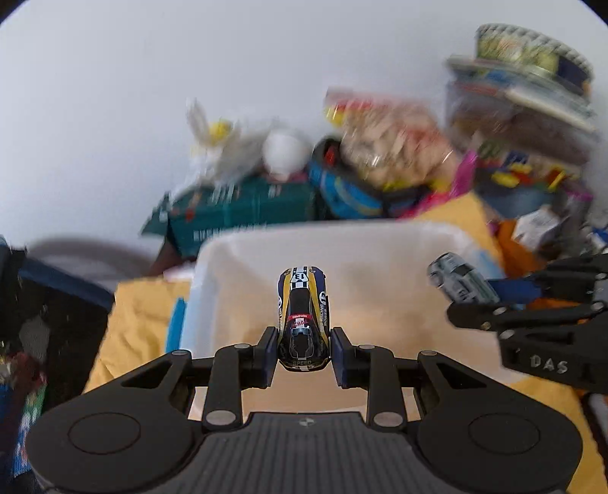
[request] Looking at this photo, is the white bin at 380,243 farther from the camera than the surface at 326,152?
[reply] Nope
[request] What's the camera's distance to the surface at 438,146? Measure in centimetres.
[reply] Approximately 40.7 centimetres.
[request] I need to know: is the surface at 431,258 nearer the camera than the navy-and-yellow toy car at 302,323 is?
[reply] Nope
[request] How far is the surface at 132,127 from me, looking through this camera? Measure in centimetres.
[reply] Maybe 46.4 centimetres.
